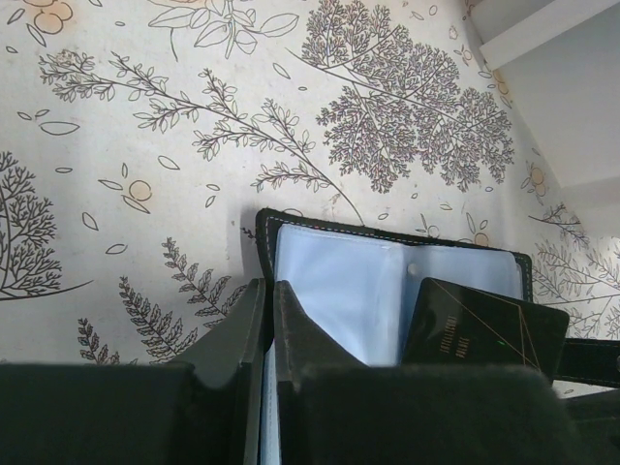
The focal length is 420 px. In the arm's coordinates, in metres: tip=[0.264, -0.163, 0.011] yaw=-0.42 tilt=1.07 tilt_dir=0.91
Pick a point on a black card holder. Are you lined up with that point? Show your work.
Black card holder: at (612, 363)
Going straight down, the gripper lands at: (262, 289)
Gap right in the picture ~ 0.158 m
Gap up in the picture ~ -0.032 m
Picture right, in the arm's axes = (cos(yaw), sin(yaw)) = (cos(-0.42), sin(-0.42)) = (0.913, -0.408)
Picture up, in the arm's axes = (-sin(yaw), cos(yaw)) = (0.408, 0.913)
Move = gap right * picture right + gap up * picture up = 0.158 * (0.913, -0.408) + (-0.032) * (0.408, 0.913) = (0.131, -0.094) m
Target = tip + move = (0.264, -0.163) + (0.131, -0.094) = (0.395, -0.257) m
Length of the move = sqrt(0.131**2 + (-0.094)**2) = 0.161 m
Lined up (within 0.02 m)? 0.161 >= 0.02, so no
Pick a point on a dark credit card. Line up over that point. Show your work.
Dark credit card: at (476, 326)
Going straight down, the gripper lands at: (262, 289)
Gap right in the picture ~ 0.075 m
Gap up in the picture ~ -0.014 m
Picture right, in the arm's axes = (cos(yaw), sin(yaw)) = (cos(-0.42), sin(-0.42)) = (0.913, -0.408)
Picture up, in the arm's axes = (-sin(yaw), cos(yaw)) = (0.408, 0.913)
Move = gap right * picture right + gap up * picture up = 0.075 * (0.913, -0.408) + (-0.014) * (0.408, 0.913) = (0.063, -0.043) m
Target = tip + move = (0.264, -0.163) + (0.063, -0.043) = (0.327, -0.206) m
Length of the move = sqrt(0.063**2 + (-0.043)**2) = 0.076 m
Lined up to begin with (within 0.02 m)? 0.076 >= 0.02, so no
